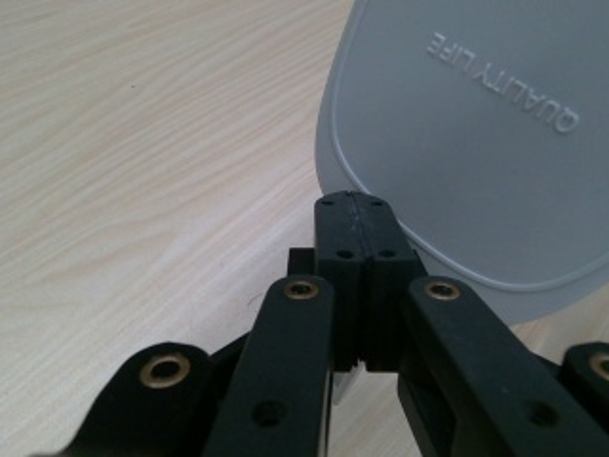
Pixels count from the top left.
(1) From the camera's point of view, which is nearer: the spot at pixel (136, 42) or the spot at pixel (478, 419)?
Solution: The spot at pixel (478, 419).
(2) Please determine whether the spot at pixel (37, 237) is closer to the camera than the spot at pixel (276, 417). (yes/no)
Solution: No.
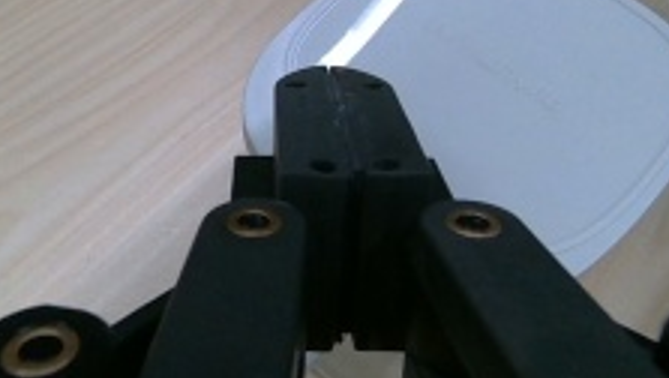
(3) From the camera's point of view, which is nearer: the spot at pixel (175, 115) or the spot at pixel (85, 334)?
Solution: The spot at pixel (85, 334).
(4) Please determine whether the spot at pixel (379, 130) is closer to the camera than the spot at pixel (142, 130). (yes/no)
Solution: Yes.
